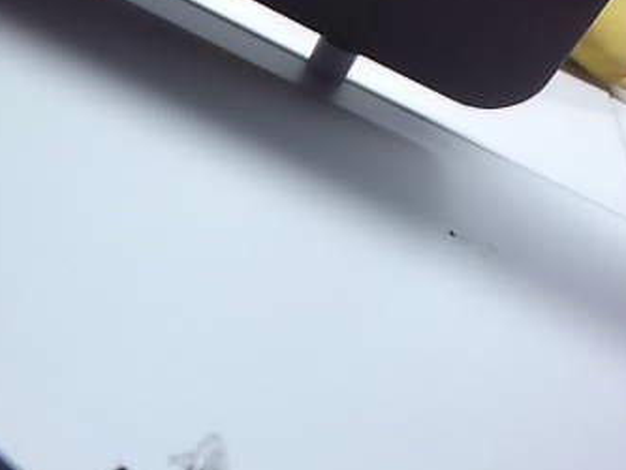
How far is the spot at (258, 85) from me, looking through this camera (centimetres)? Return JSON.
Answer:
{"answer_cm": 43.0}
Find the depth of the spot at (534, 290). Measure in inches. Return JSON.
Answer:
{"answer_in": 15.7}
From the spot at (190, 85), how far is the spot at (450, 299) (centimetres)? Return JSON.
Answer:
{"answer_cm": 15.5}
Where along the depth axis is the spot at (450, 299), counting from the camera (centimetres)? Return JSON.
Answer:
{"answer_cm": 36.6}
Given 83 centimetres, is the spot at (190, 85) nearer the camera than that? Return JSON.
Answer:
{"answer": true}
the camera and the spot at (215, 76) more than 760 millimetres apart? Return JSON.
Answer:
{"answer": false}
